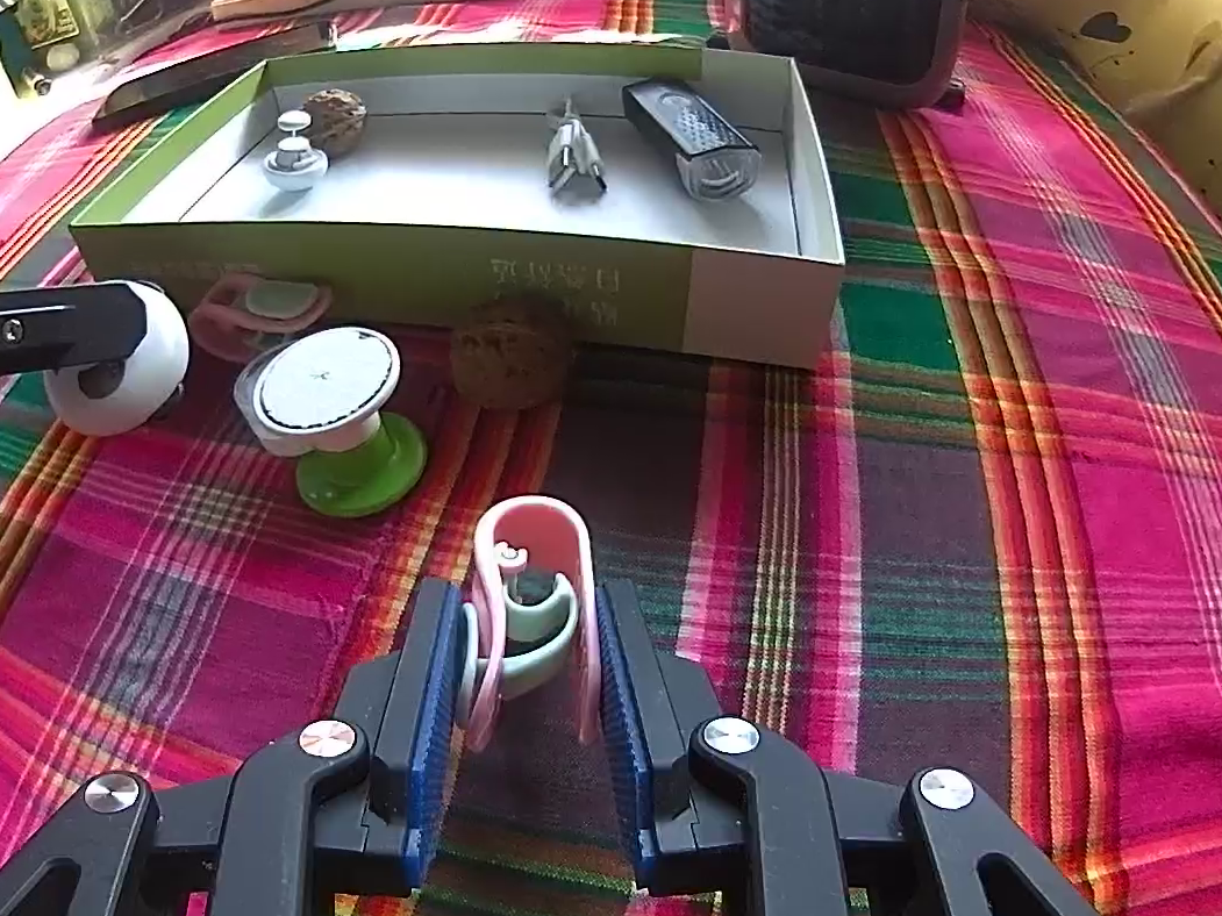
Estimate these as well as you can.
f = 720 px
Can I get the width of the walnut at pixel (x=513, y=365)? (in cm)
Around 3.0cm.
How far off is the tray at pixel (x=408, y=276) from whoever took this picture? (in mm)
Around 187mm.
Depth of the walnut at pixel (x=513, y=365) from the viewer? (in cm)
Around 16.7cm.
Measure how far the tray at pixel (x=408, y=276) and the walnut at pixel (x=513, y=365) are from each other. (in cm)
Around 4.3cm.
